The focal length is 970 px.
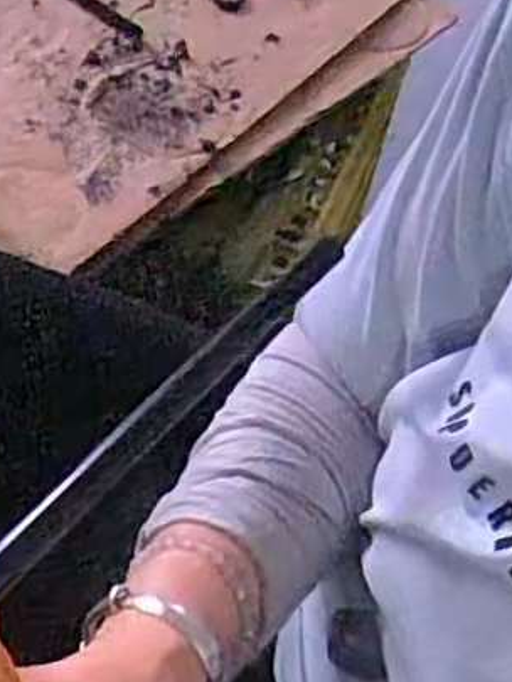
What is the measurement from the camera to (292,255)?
70.9 cm

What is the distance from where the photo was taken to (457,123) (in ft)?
1.094

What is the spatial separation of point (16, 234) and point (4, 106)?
14.4 cm

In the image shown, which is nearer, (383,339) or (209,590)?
(209,590)

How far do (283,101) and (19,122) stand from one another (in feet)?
0.679

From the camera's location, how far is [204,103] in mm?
737

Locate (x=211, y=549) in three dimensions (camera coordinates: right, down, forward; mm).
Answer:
(-16, 73, 346)

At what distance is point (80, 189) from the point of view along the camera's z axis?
0.660 m

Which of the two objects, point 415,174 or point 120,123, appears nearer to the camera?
point 415,174

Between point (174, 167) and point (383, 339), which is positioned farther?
point (174, 167)

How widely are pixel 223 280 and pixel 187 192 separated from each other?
6.7 centimetres

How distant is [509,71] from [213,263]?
389 millimetres

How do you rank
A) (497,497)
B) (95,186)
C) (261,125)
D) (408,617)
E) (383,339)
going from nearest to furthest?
(497,497) < (408,617) < (383,339) < (95,186) < (261,125)

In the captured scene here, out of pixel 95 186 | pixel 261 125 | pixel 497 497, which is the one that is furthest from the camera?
pixel 261 125

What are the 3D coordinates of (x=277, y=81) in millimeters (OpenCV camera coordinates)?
(17, -209, 768)

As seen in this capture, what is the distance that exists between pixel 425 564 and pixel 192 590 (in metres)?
0.079

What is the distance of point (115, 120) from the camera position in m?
0.709

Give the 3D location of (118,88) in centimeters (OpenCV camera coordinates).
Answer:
(-10.6, -19.7, 73.2)

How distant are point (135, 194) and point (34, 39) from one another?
194 mm

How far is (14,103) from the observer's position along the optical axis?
2.334 feet

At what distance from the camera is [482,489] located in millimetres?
317

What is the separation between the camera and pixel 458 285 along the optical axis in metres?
0.352

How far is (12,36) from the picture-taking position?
755mm
